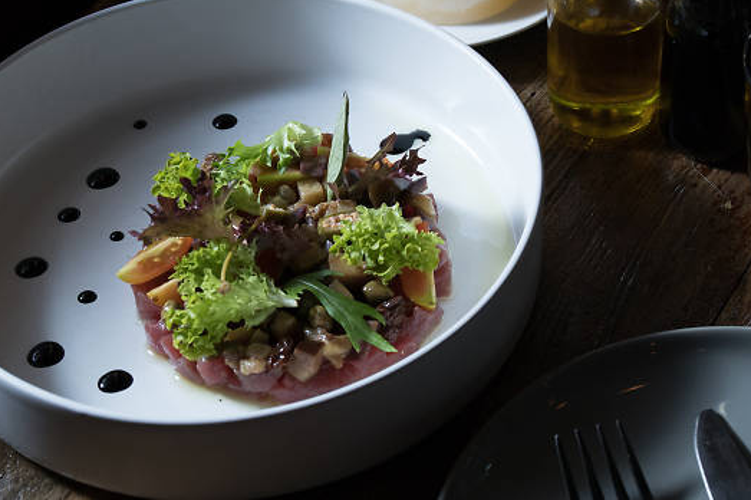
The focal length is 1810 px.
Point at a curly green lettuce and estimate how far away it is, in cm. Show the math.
Position in the image: (220, 296)
Opposite edges: (173, 339), (254, 265)
Apparent size = √((254 − 173)² + (339 − 265)²) = 110 px
True size ≈ 3.9 cm
Depth = focal length × true size ÷ apparent size = 1810 × 3.9 ÷ 110 = 64.2 cm
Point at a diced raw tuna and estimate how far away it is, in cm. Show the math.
Position in the image: (276, 377)
Opposite edges: (152, 348), (414, 351)
Apparent size = √((414 − 152)² + (351 − 348)²) = 262 px
True size ≈ 9.2 cm
Depth = focal length × true size ÷ apparent size = 1810 × 9.2 ÷ 262 = 63.6 cm
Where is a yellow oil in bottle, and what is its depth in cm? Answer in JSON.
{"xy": [605, 58], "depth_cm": 72.3}
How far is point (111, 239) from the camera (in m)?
0.711
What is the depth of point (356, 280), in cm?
65.0
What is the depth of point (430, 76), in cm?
74.8
